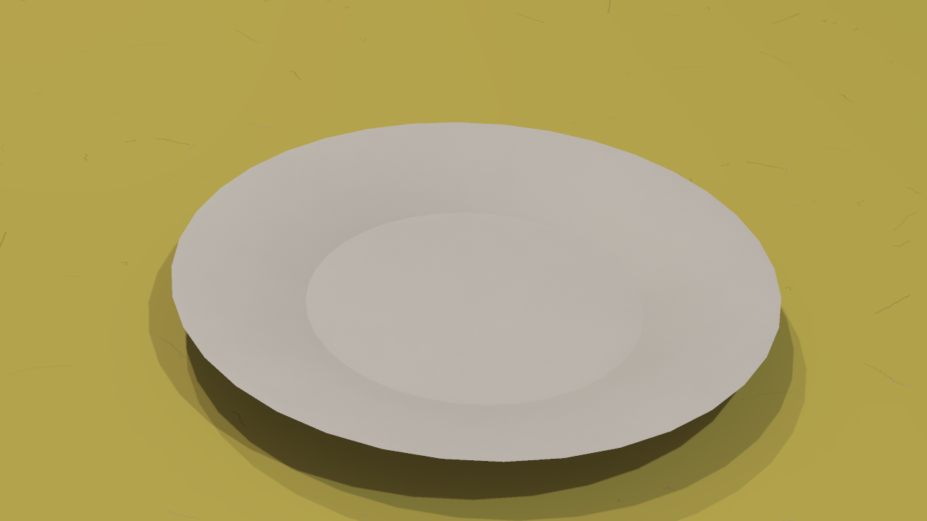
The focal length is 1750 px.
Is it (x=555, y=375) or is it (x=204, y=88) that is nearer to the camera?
(x=555, y=375)

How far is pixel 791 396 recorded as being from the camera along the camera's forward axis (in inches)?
19.00

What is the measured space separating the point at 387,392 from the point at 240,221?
0.085 m

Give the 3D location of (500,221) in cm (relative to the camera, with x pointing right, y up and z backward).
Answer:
(1.1, 1.2, -54.4)

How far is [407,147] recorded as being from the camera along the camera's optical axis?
56.1 cm

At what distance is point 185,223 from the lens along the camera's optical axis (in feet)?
1.779

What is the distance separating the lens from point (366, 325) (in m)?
0.494

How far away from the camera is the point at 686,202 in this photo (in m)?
0.540

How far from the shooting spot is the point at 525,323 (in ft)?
1.637

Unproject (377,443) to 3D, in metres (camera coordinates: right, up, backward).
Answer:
(-0.021, -0.045, -0.432)

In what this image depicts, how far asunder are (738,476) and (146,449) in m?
0.152

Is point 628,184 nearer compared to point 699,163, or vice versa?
point 628,184

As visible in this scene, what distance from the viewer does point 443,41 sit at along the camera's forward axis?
0.658 metres

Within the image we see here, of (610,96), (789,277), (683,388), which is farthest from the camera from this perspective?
(610,96)

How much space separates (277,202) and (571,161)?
96 millimetres

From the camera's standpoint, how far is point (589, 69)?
0.644 meters

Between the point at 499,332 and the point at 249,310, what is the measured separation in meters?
0.070
